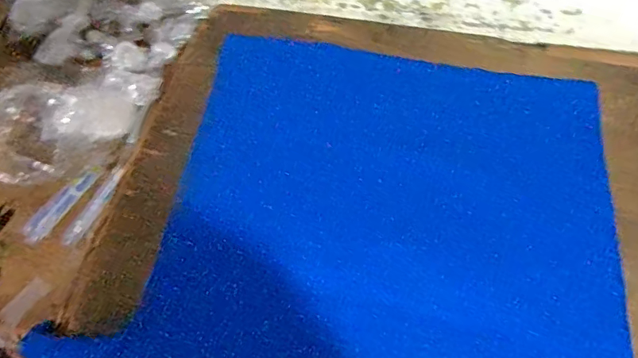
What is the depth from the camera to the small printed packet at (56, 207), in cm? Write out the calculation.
Edge pixels: (91, 171), (27, 242)
Physical size across the line of sight ≈ 14.2 cm
Size in the image = √((91 - 27)² + (242 - 171)²) = 96 px
Focal length ≈ 490 px
Distance = focal length · physical size / size in the image = 490 · 14.2 / 96 = 72.5 cm
